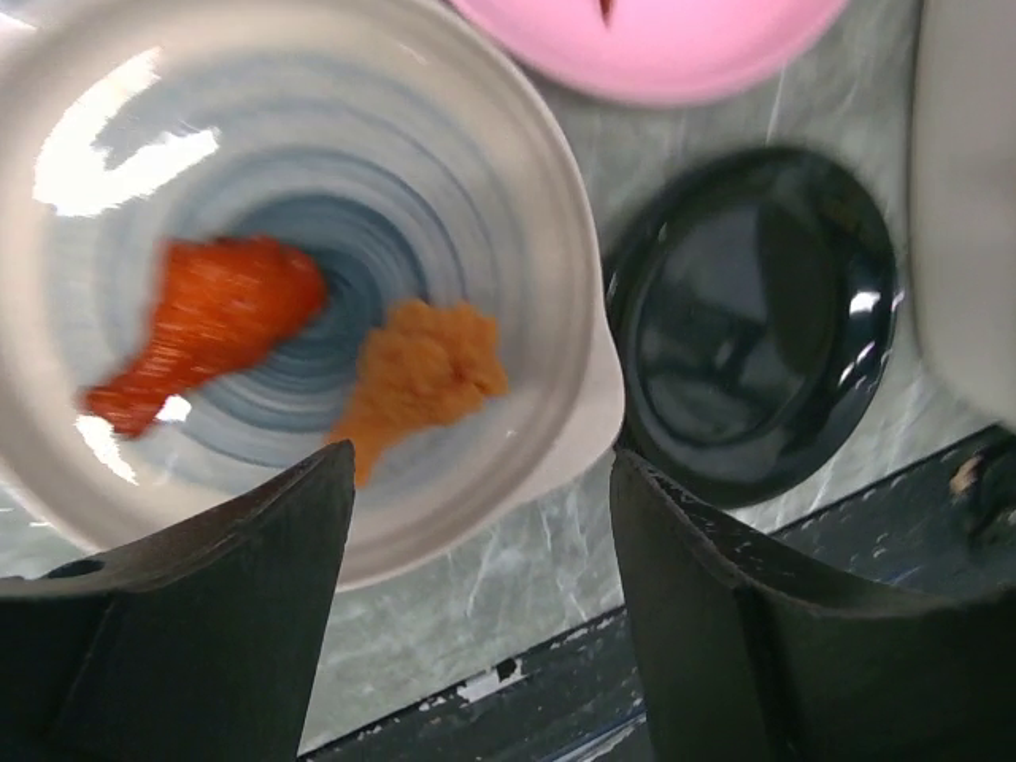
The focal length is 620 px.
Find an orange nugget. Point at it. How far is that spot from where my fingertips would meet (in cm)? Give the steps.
Where the fingertips would meet: pixel (481, 459), depth ≈ 14.9 cm
Orange nugget: pixel (429, 369), depth ≈ 17.4 cm
Ahead = object depth - fingertip depth = 17.4 - 14.9 = 2.5 cm
Right of the fingertips ≈ -1.5 cm
Down from the fingertips ≈ -2.2 cm
Distance = √(ahead² + right² + down²) = √(2.5² + (-1.5)² + (-2.2)²) = 3.7 cm
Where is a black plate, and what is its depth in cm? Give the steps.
Pixel: (753, 300)
Opposite edges: (740, 153), (770, 498)
Size in pixels = √((770 - 740)² + (498 - 153)²) = 346 px
Actual size ≈ 14.6 cm
Depth = focal length × actual size / size in pixels = 620 × 14.6 / 346 = 26.2 cm
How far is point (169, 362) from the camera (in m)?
0.165
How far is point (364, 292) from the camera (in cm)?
19.9
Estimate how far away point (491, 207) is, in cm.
20.8
